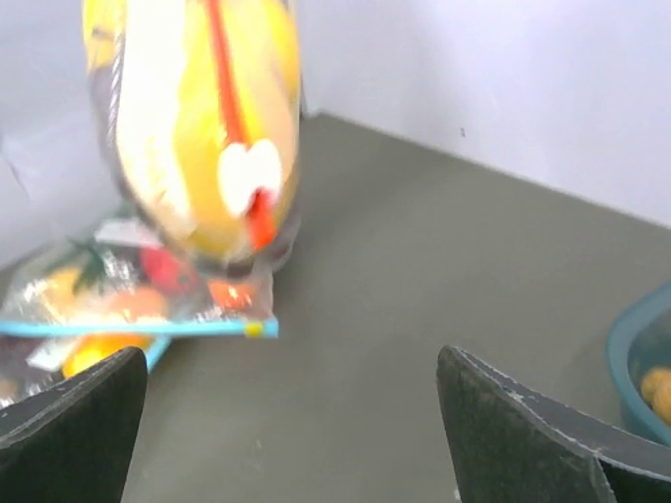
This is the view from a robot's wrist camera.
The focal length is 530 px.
Prompt: Would lining up on the fruit tub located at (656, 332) mean heading right?
Response: Yes

Prompt: how far do I still have to push forward to be even with the fruit tub
[centimetres]
Response: 14.0 cm

